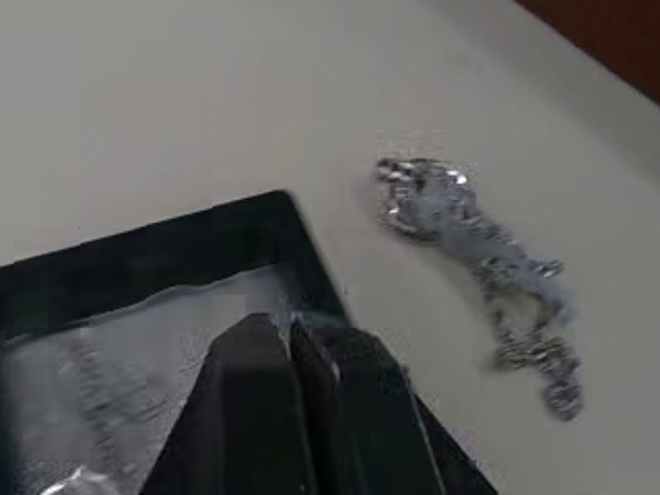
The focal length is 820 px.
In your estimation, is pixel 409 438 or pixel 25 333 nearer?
pixel 409 438

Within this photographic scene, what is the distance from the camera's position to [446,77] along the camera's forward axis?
0.22 m

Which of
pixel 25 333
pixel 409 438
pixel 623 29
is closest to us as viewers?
pixel 409 438

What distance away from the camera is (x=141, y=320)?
0.553ft

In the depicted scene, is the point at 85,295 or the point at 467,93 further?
the point at 467,93

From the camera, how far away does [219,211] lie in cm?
16.9

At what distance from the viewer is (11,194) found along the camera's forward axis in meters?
0.20

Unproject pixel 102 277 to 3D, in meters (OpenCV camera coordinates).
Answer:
(-0.047, 0.006, 0.163)

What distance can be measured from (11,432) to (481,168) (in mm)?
123

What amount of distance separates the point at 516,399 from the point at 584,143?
0.07 m

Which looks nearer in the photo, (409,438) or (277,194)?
(409,438)

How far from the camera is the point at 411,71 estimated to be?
0.725 ft

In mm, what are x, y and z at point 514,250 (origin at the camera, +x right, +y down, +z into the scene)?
(39, 1, 184)

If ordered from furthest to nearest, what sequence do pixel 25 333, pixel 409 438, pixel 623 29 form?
pixel 623 29, pixel 25 333, pixel 409 438

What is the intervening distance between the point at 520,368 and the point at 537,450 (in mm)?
18

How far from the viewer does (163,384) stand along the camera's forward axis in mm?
164

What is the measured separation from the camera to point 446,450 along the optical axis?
0.241 feet

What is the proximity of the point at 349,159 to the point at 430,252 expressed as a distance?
0.106 ft

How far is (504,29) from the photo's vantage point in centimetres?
23.0

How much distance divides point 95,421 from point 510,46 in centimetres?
14.6

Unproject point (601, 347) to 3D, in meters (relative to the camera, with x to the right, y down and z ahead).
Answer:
(0.056, 0.021, 0.179)

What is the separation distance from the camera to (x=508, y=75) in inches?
8.68

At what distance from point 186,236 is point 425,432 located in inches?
4.07
